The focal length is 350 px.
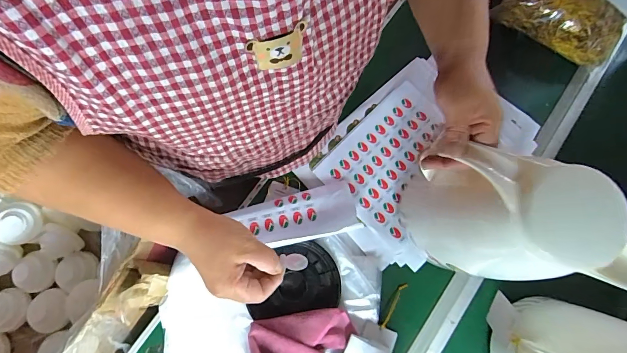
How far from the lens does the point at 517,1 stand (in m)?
0.584

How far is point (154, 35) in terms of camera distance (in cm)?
20.3

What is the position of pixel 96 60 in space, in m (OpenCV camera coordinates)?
(-0.131, -0.070, 0.200)

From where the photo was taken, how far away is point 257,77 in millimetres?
271

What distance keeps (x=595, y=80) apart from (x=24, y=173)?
0.808 meters

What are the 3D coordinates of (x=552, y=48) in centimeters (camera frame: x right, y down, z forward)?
(40.9, -22.2, 60.5)

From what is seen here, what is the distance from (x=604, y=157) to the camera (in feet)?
2.353

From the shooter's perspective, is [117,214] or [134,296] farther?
[134,296]

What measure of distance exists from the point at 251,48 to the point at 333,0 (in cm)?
7.6

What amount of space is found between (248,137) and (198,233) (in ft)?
0.345

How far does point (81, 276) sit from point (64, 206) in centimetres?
53.4

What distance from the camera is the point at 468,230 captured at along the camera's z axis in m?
0.426

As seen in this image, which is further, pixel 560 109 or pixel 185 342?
pixel 560 109

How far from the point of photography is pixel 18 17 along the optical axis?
0.526ft

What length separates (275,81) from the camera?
282 millimetres

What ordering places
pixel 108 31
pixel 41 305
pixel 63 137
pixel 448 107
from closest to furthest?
1. pixel 108 31
2. pixel 63 137
3. pixel 448 107
4. pixel 41 305

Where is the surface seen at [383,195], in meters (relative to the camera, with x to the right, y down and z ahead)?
(0.113, 0.030, 0.574)

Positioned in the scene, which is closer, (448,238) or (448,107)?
(448,107)

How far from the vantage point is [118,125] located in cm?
25.5

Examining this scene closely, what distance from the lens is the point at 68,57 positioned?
18.7cm

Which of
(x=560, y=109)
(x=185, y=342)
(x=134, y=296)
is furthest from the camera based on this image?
(x=560, y=109)

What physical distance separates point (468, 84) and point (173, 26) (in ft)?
0.918

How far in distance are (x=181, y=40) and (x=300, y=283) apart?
409mm
